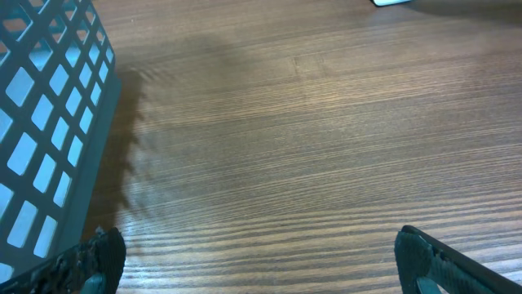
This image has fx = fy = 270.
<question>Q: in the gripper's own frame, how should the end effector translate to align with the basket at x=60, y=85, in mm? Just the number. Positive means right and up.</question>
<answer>(-165, 24)</answer>
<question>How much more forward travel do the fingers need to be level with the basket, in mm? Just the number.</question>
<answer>145</answer>
